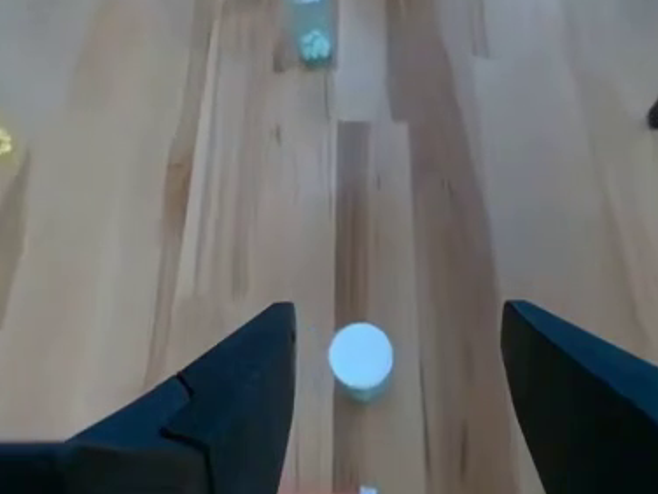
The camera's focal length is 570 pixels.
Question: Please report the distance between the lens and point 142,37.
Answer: Approx. 38.9 cm

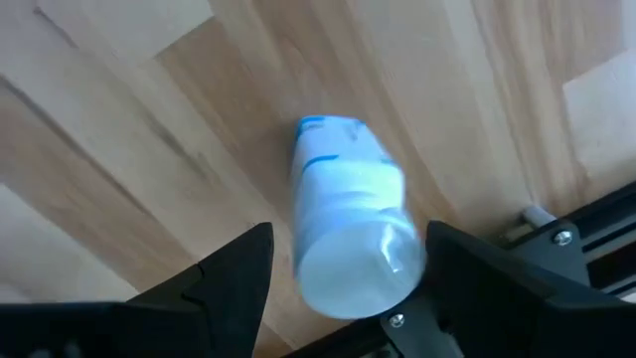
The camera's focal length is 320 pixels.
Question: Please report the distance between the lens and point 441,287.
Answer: Approx. 9.5 cm

